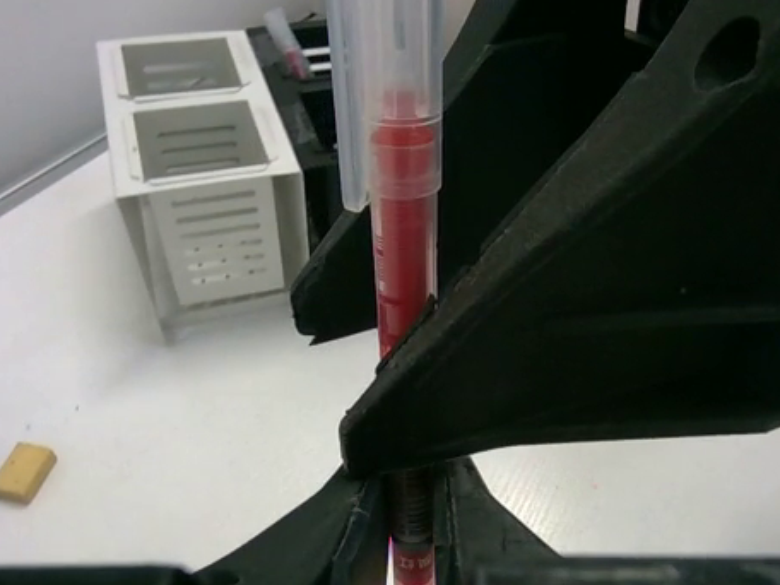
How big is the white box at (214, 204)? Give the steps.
Physical size ~ 20.8 cm
Edge pixels: (158, 36), (249, 307)
Apparent size = sqrt((249 - 158)**2 + (307 - 36)**2) = 286 px
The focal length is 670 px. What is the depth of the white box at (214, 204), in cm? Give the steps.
Depth = focal length * physical size / apparent size = 670 * 20.8 / 286 = 48.7 cm
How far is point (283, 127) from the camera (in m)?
0.428
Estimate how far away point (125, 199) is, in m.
0.376
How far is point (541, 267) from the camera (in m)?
0.094
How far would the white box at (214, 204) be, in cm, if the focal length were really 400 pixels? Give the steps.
Depth = focal length * physical size / apparent size = 400 * 20.8 / 286 = 29.1 cm
